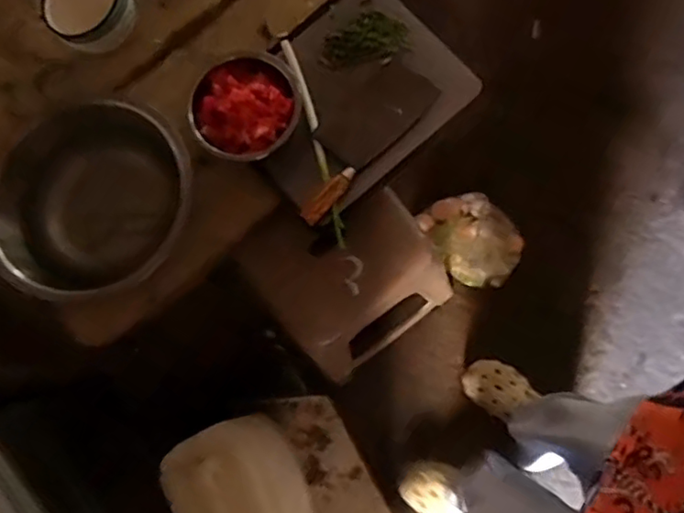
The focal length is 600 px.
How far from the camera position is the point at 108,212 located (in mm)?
936

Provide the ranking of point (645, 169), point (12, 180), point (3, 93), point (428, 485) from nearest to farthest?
1. point (12, 180)
2. point (3, 93)
3. point (428, 485)
4. point (645, 169)

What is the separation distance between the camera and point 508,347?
4.598 feet

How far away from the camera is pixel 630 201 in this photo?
1.418 metres

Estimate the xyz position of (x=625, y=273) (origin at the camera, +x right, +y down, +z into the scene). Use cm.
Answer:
(64.7, 3.9, 137.8)

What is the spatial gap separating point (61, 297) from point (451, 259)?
31.95 inches

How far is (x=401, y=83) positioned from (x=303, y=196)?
23.4cm

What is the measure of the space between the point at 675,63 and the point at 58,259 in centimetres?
138.6

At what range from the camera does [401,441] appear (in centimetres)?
137.4

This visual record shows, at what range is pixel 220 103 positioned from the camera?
2.965 feet

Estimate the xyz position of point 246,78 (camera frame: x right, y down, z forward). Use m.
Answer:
(-0.146, -0.272, 0.922)

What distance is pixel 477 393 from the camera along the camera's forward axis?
1.307 meters

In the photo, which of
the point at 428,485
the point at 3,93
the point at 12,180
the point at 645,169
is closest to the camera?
the point at 12,180

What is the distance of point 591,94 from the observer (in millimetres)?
1445

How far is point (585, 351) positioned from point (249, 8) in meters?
1.014

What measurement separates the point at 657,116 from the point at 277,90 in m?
0.991

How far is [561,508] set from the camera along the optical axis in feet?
2.515

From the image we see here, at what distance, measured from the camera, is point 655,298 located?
4.470ft

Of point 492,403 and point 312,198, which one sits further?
point 492,403

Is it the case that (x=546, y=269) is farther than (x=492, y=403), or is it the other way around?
(x=546, y=269)

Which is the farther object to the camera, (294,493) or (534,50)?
(534,50)

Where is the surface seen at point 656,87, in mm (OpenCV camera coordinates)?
(741, -398, 1421)

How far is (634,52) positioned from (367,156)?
88.7 cm
